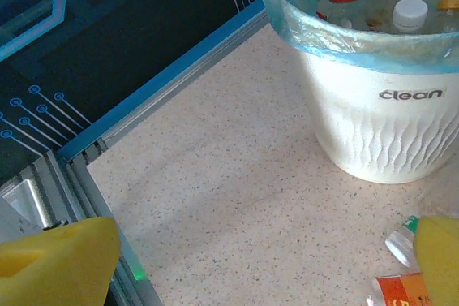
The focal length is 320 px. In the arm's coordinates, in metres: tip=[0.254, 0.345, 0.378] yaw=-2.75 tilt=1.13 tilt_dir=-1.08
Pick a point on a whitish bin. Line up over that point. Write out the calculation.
Whitish bin: at (365, 148)
Where the gripper would land: below the image
Gap right in the image ≈ 0.070 m
Gap up in the image ≈ 0.167 m
Image right, in the arm's axes = (cos(yaw), sin(yaw)) = (cos(-2.75), sin(-2.75)) = (-0.924, -0.382)
Image up, in the arm's axes = (-sin(yaw), cos(yaw)) = (0.382, -0.924)
Move = gap right × image right + gap up × image up = 0.070 × (-0.924, -0.382) + 0.167 × (0.382, -0.924) = (-0.001, -0.181) m
Goal = tip + move = (0.254, 0.345) + (-0.001, -0.181) = (0.253, 0.164) m
Length of the move = √((-0.001)² + (-0.181)²) = 0.181 m
Lined up before moving (within 0.02 m)? 0.181 ≥ 0.02, so no
